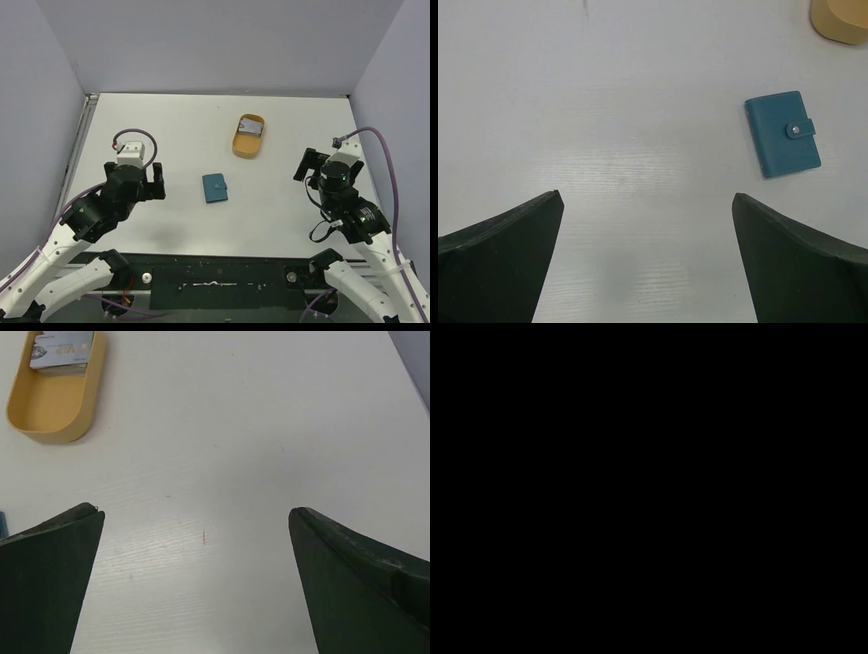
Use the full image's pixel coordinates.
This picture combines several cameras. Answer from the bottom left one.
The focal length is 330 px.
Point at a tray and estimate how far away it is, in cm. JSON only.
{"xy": [51, 432], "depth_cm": 40.4}
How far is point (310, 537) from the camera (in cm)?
12.0
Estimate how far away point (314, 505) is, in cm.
38.3
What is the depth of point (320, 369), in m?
0.439
